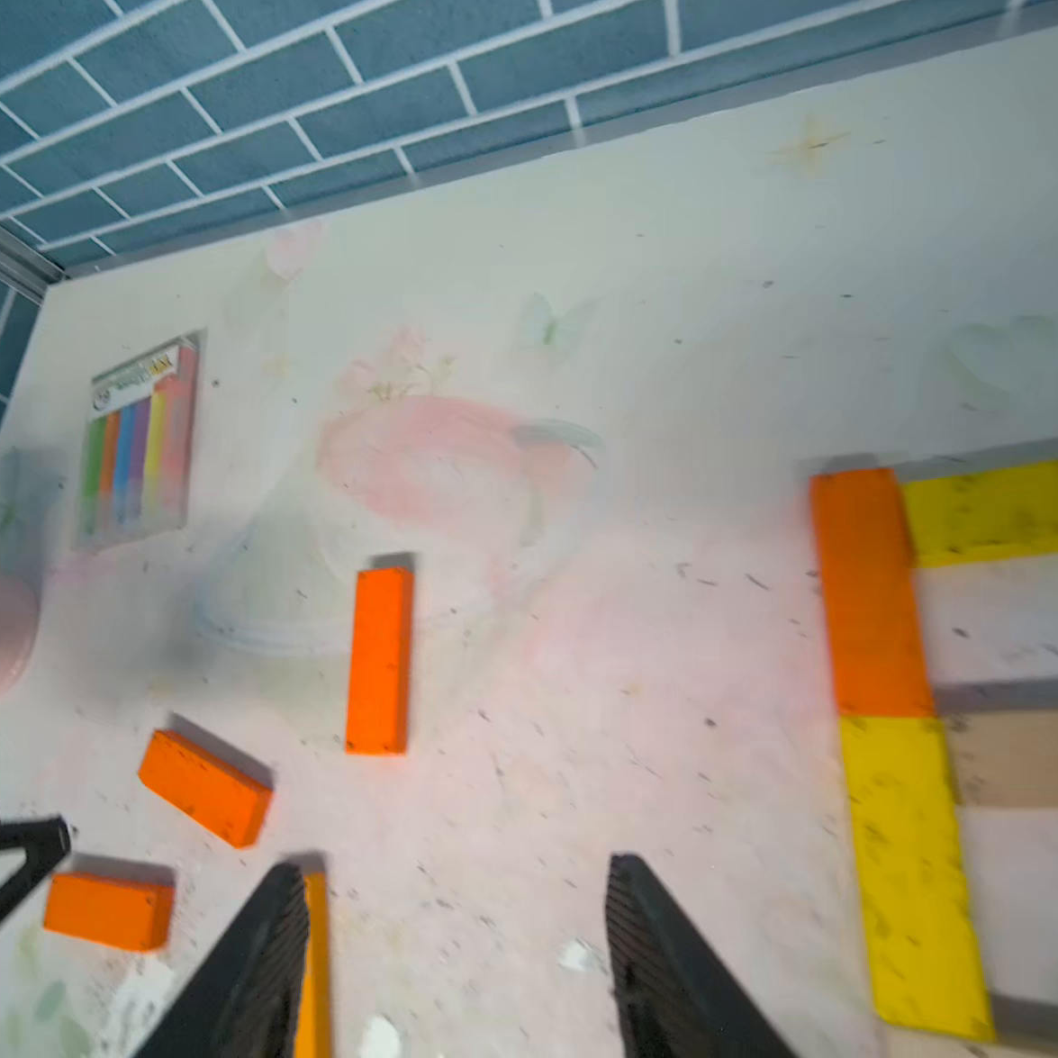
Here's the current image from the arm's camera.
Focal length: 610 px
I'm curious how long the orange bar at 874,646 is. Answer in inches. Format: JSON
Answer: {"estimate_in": 3}
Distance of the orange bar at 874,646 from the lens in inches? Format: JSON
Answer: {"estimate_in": 9}
